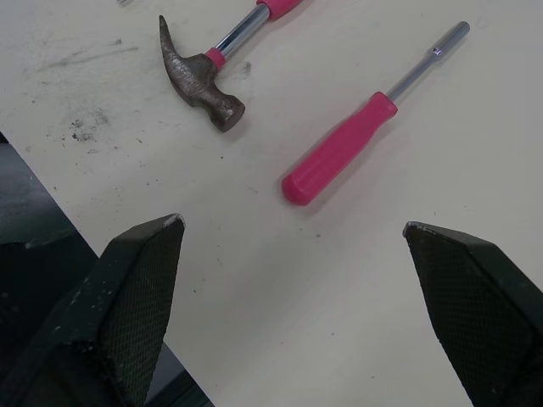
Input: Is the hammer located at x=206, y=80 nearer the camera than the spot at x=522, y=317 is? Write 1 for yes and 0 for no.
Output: 0
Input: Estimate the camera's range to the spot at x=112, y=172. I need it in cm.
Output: I'd say 18.8 cm.
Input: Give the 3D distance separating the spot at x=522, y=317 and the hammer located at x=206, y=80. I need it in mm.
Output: About 177 mm.
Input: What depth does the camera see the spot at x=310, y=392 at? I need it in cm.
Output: Looks like 17.6 cm.
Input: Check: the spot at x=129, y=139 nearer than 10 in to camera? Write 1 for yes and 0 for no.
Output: 1
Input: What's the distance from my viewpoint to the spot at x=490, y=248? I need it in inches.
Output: About 2.9 in from the camera.
